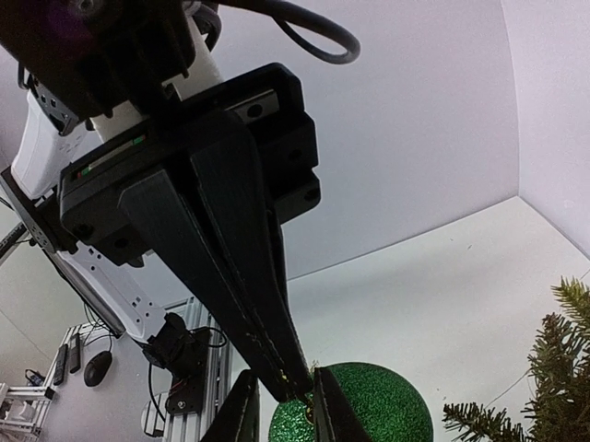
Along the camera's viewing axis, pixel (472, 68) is 47cm out.
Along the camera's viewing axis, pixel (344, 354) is 49cm out.
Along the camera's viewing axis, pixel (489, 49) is 45cm out.
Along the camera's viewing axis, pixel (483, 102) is 51cm out.
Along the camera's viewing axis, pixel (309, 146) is 13cm out.
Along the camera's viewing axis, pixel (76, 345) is 72cm out.
